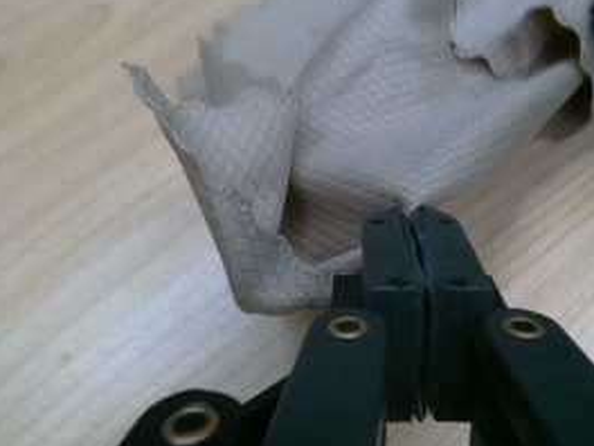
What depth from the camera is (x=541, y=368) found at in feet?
0.192

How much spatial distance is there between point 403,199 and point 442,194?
10mm

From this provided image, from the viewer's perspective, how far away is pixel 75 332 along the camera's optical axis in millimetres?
151

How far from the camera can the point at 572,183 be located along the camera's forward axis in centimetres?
14.6

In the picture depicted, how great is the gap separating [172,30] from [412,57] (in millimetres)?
100

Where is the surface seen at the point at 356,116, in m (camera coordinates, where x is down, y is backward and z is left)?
(-0.028, -0.127, -0.016)

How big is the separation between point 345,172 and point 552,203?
0.246 feet

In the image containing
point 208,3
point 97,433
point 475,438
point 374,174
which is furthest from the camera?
point 208,3

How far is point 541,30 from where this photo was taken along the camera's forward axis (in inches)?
5.75

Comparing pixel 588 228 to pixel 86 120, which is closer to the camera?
pixel 588 228

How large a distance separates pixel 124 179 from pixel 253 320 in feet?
0.216

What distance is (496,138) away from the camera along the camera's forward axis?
11.5 cm

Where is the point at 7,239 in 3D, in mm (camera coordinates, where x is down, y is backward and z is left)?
(5, -166, 90)

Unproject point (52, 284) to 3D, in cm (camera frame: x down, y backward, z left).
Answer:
(1.9, -15.7, 7.3)

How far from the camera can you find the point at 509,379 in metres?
0.059

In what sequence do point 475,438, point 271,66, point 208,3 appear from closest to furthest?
point 475,438 < point 271,66 < point 208,3

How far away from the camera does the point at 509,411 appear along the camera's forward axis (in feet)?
0.192

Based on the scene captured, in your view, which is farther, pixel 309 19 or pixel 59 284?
pixel 309 19

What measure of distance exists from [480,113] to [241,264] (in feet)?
0.240

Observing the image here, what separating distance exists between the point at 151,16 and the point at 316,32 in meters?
0.067

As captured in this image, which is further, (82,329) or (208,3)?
(208,3)

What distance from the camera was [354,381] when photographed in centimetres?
6.1

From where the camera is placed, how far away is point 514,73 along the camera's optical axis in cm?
15.3
